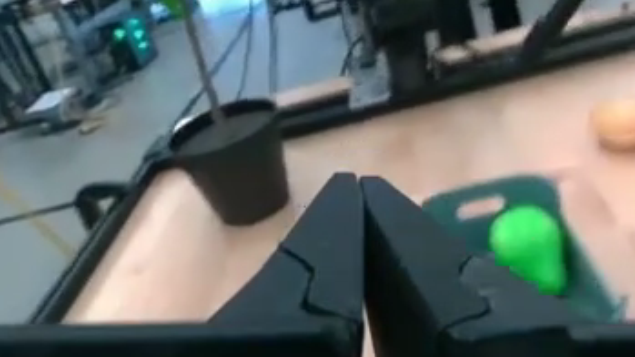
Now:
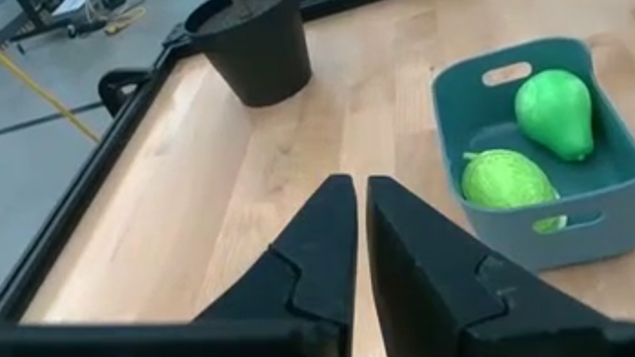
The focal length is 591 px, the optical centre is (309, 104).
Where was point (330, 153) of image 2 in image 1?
hidden
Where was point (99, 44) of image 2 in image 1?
[71, 143]
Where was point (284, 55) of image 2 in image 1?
[264, 177]
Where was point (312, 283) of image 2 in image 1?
on the gripper
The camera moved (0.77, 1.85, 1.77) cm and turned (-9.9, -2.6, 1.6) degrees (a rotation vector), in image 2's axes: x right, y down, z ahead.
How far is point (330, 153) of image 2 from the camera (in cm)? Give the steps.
Same point in image 1: hidden, so can't triangulate
Depth by eye ≈ 49.5 cm
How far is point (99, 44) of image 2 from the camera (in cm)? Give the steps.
Same point in image 1: (71, 143)
Lens distortion: small
With the camera's turn undone = (71, 143) rotated by (9.9, 2.6, -1.6) degrees = (101, 47)
Disparity in y = 47 − 44 = 3 px, too small to triangulate
Depth by eye ≈ 380.7 cm
